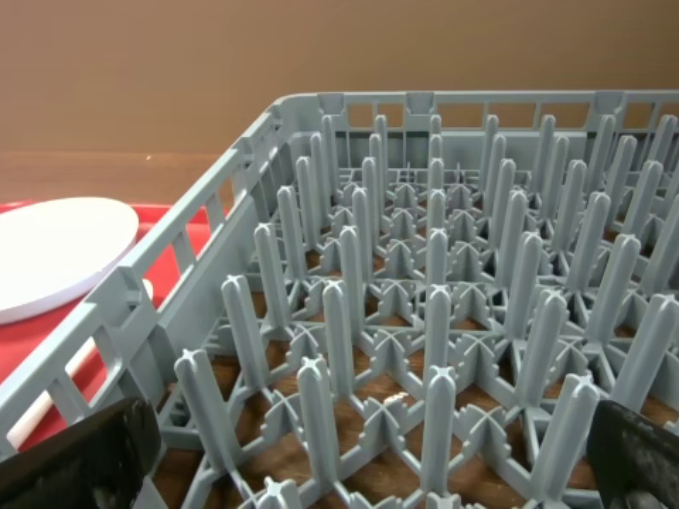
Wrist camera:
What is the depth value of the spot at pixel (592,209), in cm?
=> That's 29.7 cm.
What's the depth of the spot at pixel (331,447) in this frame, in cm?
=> Around 21.0 cm.
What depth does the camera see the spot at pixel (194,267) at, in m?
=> Estimated at 0.299 m.
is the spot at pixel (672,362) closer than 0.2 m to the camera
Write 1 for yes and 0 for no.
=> 0
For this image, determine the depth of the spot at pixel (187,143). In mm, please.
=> I'd estimate 660 mm.
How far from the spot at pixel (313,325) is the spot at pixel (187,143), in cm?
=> They're about 44.8 cm apart.
